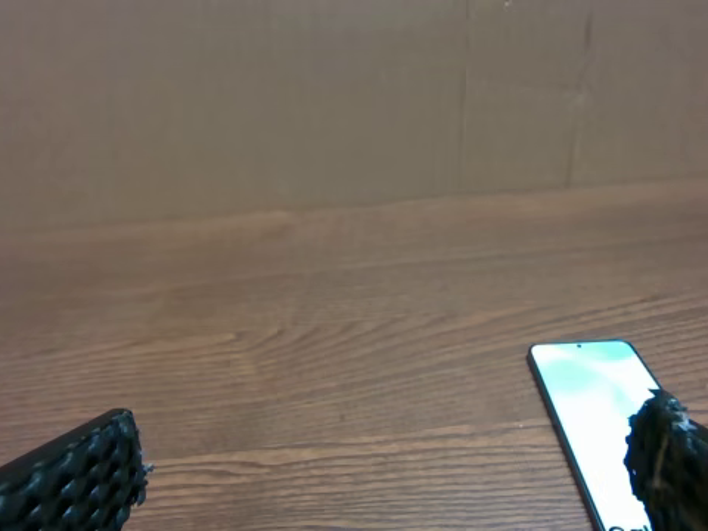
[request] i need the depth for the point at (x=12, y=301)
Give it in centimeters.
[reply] 47.6 cm
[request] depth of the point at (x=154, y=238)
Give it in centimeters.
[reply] 58.0 cm
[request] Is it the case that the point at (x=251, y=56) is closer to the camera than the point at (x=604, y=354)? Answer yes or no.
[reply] no
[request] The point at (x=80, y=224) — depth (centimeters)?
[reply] 62.0 cm
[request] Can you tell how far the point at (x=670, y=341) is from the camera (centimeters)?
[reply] 35.2 cm
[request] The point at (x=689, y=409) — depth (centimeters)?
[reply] 29.6 cm
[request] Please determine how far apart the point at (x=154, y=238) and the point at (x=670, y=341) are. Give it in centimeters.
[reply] 53.8 cm
